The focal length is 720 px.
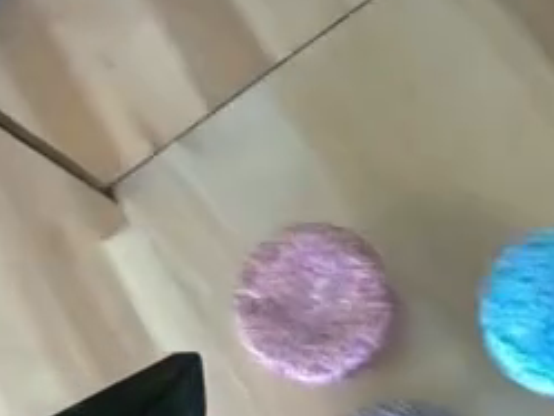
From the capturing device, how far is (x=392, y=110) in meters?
0.335

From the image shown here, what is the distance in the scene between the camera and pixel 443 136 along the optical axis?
324mm

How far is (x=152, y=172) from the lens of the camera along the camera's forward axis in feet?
1.178

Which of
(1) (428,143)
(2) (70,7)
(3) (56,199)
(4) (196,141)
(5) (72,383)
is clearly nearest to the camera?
(1) (428,143)

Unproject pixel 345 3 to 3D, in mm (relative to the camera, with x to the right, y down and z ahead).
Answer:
(40, -113, 410)

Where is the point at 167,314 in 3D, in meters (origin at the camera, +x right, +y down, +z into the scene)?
(-0.056, 0.057, 0.385)

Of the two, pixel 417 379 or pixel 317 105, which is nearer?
pixel 417 379

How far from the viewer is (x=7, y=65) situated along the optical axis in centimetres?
46.1

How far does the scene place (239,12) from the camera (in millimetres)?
428

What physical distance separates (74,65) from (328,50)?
0.556 ft

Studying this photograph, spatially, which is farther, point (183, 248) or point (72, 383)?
point (72, 383)

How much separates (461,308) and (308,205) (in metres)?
0.084

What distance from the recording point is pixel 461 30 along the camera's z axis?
1.108ft

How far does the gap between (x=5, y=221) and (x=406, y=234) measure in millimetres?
237

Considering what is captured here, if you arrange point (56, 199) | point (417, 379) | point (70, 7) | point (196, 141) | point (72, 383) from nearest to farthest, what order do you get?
1. point (417, 379)
2. point (196, 141)
3. point (72, 383)
4. point (56, 199)
5. point (70, 7)

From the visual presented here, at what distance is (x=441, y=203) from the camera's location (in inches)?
12.39

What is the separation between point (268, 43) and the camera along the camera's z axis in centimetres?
41.6

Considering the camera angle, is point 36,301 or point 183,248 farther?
point 36,301

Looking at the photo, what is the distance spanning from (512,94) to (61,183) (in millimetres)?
252

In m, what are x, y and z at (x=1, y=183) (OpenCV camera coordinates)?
(-0.155, -0.013, 0.437)

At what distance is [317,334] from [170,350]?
0.427 ft

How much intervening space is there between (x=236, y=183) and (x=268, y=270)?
70 mm

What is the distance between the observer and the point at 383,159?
329 millimetres
